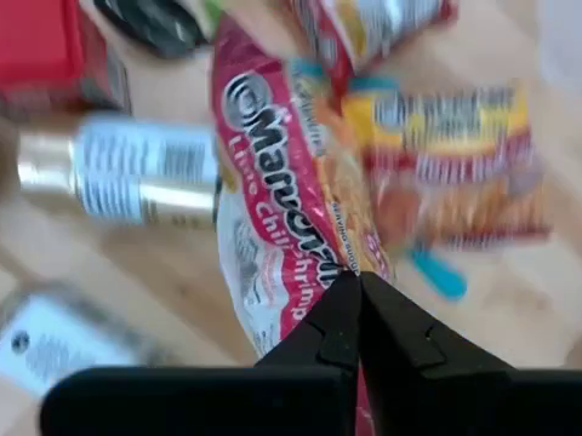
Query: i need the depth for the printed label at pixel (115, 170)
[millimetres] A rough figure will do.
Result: 205 mm
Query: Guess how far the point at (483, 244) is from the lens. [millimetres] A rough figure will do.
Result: 284 mm
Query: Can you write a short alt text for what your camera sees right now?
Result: A black gripper reaches over a pink snack packet, with other packets and containers scattered on a pale wooden surface.
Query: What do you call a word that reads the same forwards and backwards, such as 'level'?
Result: It is called a palindrome.
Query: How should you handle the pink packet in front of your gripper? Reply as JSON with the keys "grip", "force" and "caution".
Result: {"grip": "pinch the packet between the fingers", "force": "gentle", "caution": "avoid crushing the contents or tearing the wrapper"}
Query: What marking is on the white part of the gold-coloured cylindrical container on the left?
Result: It has a barcode along with some blurry printed text.
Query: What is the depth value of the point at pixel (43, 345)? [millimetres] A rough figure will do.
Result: 211 mm
